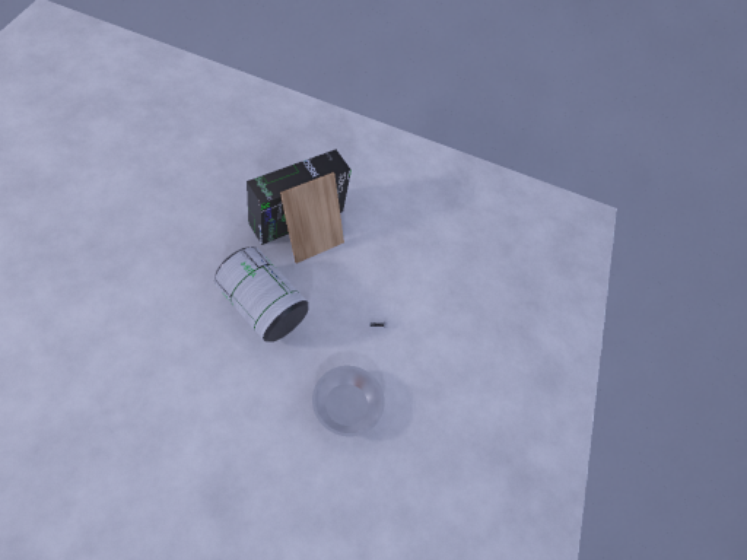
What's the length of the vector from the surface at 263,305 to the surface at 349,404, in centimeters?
16.7
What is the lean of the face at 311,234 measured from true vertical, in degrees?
26
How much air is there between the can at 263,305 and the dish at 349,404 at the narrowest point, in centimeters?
7.6
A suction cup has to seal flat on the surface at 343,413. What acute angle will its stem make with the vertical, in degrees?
0
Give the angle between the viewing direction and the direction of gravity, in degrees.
31
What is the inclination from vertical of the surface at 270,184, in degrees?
90
